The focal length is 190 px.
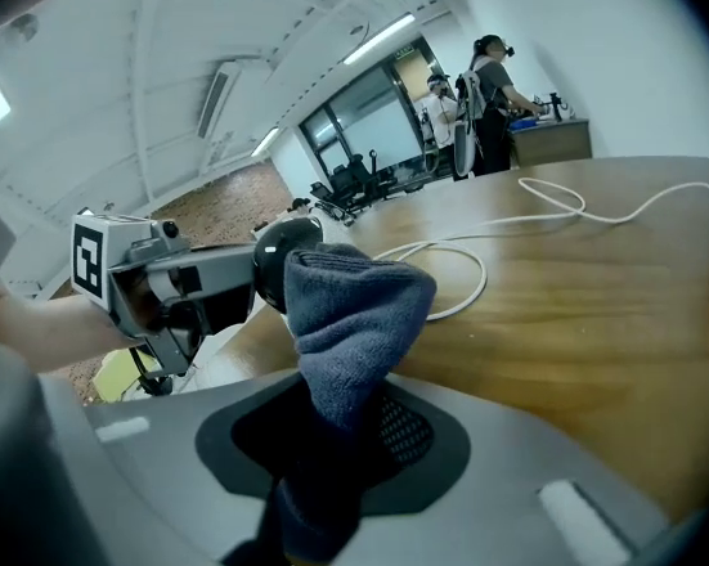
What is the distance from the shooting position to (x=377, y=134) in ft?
11.687

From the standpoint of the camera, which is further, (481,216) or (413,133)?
(413,133)

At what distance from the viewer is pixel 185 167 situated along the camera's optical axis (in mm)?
2902

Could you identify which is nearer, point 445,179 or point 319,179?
point 445,179

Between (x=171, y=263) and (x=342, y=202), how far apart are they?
4.354m

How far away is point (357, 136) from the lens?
12.450 ft

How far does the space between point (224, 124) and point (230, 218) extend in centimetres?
242.8

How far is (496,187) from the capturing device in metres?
0.298

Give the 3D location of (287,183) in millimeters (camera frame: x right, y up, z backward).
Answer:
(-1937, 2942, -5125)

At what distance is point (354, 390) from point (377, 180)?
12.190 ft

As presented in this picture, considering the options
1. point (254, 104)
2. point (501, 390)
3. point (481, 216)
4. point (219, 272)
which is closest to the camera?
point (501, 390)

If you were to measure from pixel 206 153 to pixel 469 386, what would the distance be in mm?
4651

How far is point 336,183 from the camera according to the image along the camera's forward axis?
4.560 meters

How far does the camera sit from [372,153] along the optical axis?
3.729 meters

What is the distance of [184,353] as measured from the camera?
13.6cm

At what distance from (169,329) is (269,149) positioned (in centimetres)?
634.6

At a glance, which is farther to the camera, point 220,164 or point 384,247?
point 220,164

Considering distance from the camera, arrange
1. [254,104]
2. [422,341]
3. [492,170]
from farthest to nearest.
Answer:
[254,104], [492,170], [422,341]

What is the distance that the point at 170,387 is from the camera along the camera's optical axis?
5.037ft

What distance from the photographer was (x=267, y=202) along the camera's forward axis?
4.858m

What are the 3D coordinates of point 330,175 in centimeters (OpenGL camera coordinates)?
(-60.7, 280.5, -464.6)

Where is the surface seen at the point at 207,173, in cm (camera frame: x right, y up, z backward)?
(-358.7, 272.9, -364.5)

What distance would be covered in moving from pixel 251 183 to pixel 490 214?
583.6 centimetres
